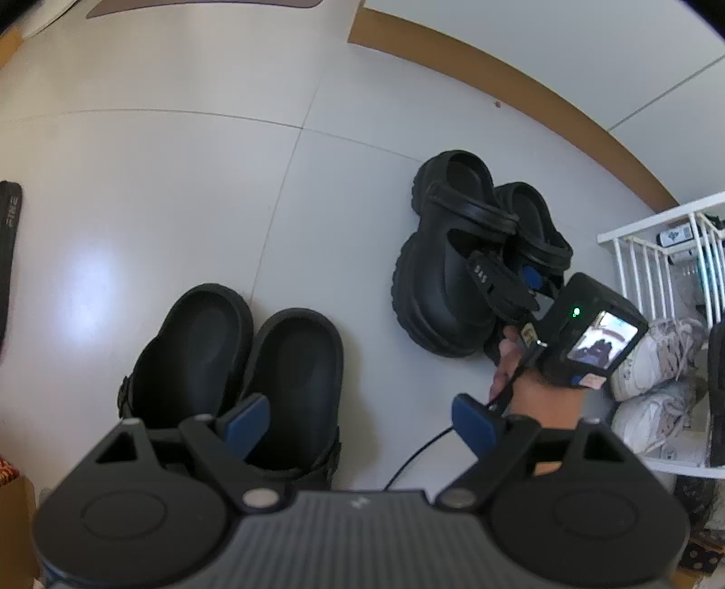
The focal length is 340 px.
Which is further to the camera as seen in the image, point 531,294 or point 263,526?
point 531,294

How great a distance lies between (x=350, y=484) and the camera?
0.35 meters

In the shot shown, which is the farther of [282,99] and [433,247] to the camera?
[282,99]

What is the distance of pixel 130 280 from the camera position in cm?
32.0

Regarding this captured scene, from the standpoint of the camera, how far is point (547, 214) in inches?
15.32

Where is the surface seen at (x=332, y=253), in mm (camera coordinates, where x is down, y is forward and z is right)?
(-76, 380, -33)

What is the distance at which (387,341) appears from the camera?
0.38m

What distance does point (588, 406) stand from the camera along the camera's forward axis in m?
0.46

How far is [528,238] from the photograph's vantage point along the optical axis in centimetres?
34.0

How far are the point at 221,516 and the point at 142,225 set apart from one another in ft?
1.29

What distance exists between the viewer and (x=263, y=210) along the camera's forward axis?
36.7 centimetres

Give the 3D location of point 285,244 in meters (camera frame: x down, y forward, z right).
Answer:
(-0.086, 0.368, -0.086)

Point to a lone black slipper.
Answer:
(9,226)

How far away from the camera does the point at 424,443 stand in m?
0.38

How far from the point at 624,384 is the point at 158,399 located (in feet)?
1.94

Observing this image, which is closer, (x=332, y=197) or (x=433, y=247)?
(x=433, y=247)

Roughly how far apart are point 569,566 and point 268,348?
0.31 meters

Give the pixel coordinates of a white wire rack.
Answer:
(652,253)

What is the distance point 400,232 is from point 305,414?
241 mm
